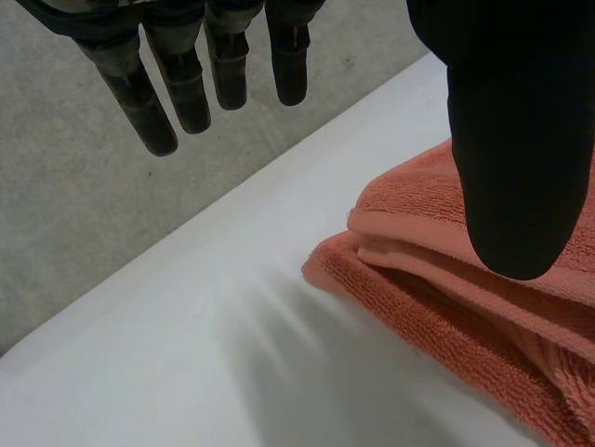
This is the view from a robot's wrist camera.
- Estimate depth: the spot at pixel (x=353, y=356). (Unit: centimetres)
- 20.5 cm
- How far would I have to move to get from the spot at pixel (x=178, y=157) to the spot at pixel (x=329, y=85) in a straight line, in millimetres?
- 314 mm
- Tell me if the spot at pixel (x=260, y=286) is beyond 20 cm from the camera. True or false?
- true
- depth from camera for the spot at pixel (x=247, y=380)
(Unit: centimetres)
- 23.3 cm
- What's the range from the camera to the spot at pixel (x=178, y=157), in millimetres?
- 610 mm
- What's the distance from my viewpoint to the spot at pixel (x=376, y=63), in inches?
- 28.4 in
